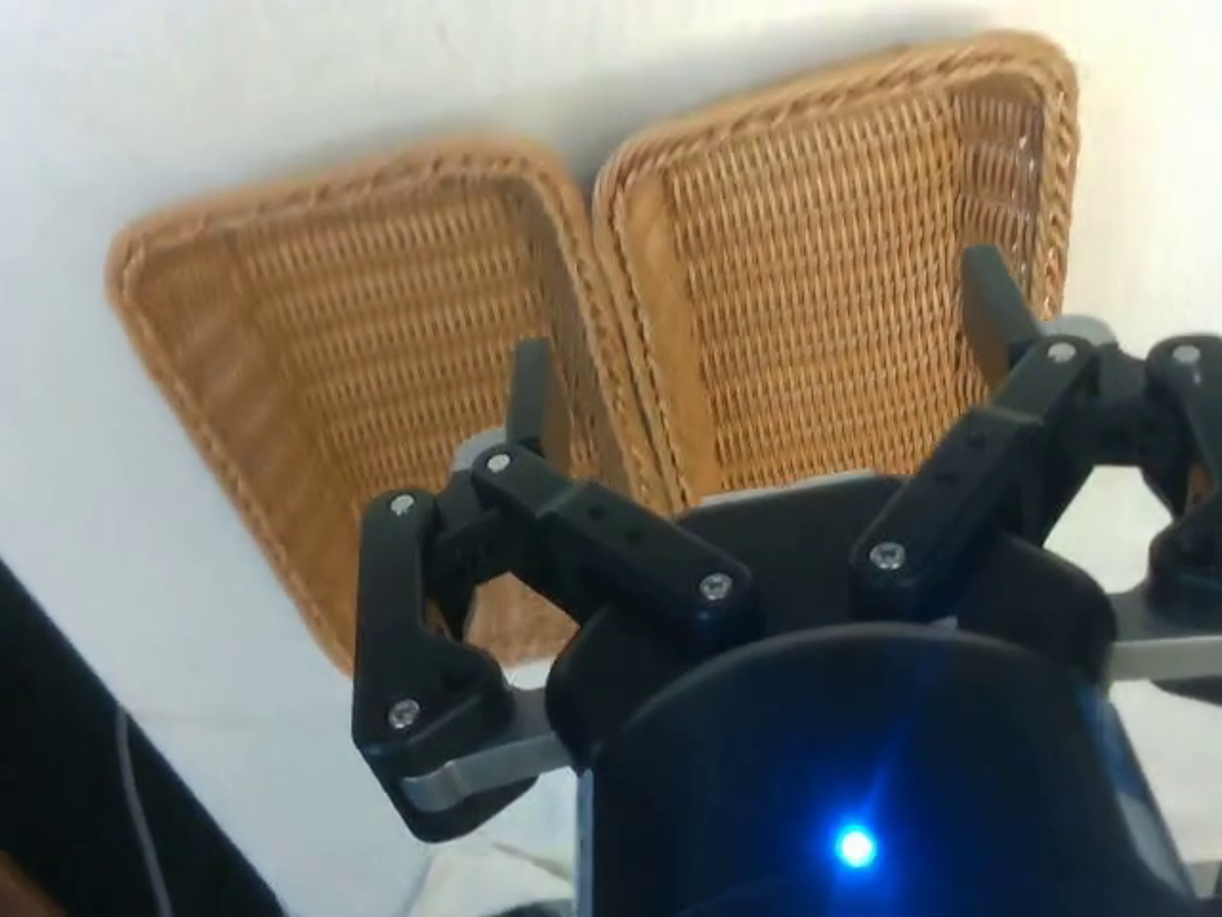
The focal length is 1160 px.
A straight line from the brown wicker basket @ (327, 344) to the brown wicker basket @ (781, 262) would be 22 centimetres long.
